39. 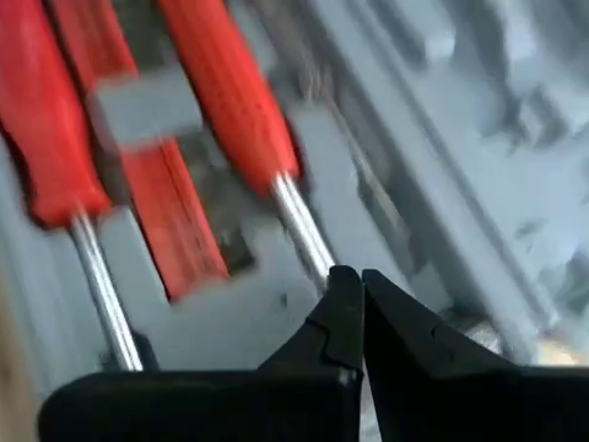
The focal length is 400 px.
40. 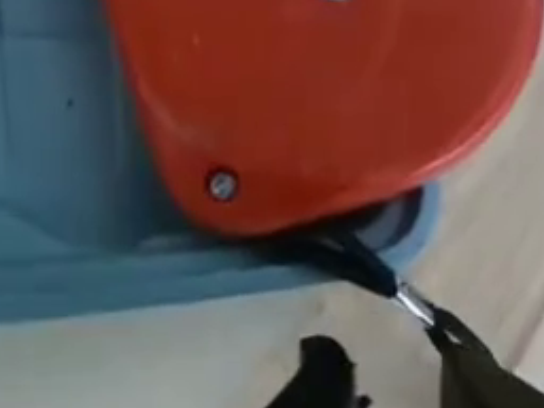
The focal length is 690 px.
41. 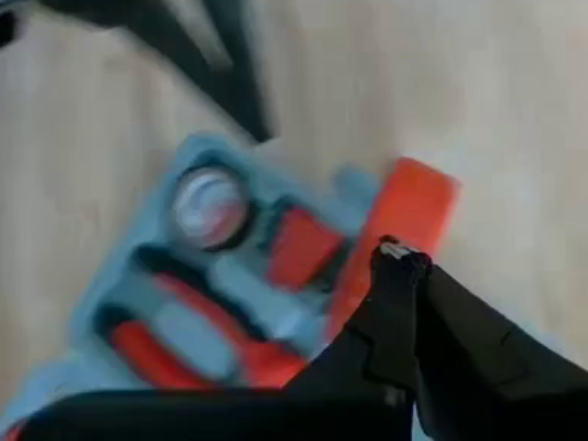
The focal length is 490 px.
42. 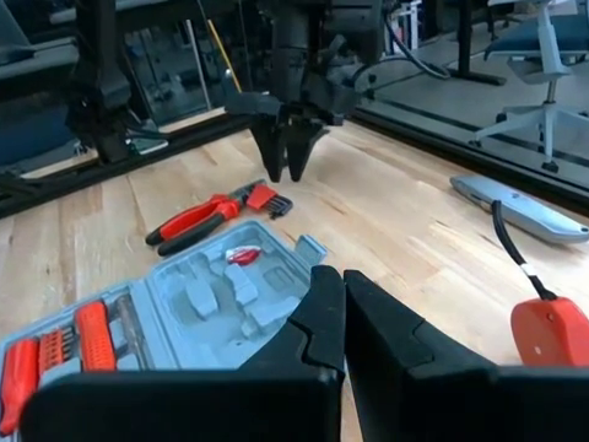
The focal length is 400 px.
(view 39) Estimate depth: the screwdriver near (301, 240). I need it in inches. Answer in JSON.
{"result_in": 4.6}
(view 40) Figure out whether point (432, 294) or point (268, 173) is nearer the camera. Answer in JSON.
{"result": "point (268, 173)"}
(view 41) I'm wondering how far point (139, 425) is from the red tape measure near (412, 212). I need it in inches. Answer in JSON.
{"result_in": 3.7}
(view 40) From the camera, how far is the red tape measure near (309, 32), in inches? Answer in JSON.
{"result_in": 3.2}
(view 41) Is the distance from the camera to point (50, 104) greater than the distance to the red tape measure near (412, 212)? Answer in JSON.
{"result": true}
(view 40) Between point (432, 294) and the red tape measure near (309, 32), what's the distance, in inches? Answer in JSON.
{"result_in": 2.9}
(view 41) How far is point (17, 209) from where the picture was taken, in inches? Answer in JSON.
{"result_in": 12.4}
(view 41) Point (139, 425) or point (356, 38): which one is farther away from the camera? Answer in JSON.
{"result": "point (356, 38)"}
